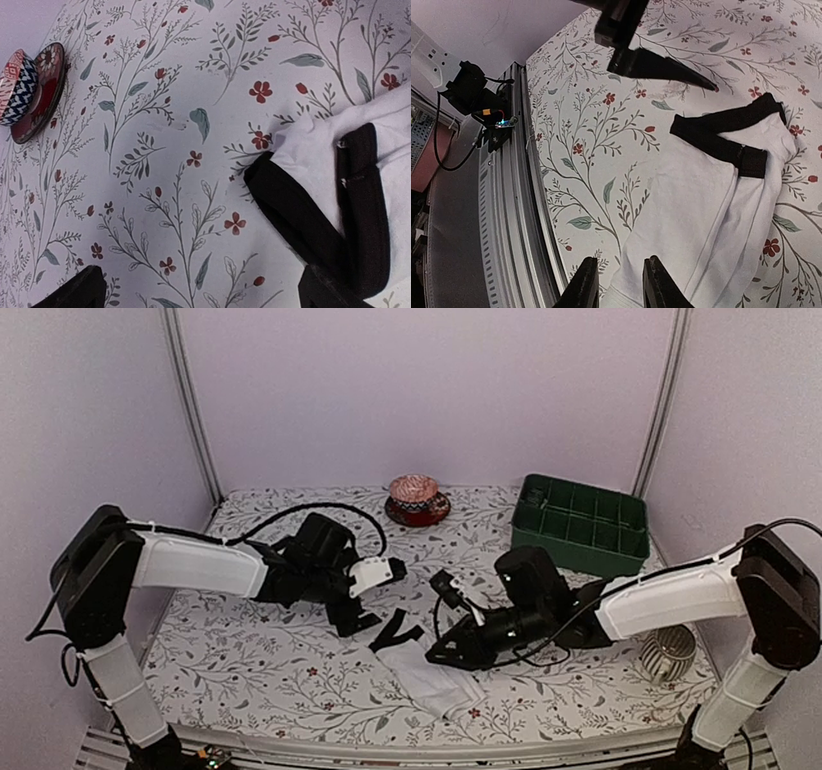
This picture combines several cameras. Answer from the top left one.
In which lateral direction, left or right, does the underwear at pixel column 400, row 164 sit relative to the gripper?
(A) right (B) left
A
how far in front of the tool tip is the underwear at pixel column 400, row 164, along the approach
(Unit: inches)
1.0 inches
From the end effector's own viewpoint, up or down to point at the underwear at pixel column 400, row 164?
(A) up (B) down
A
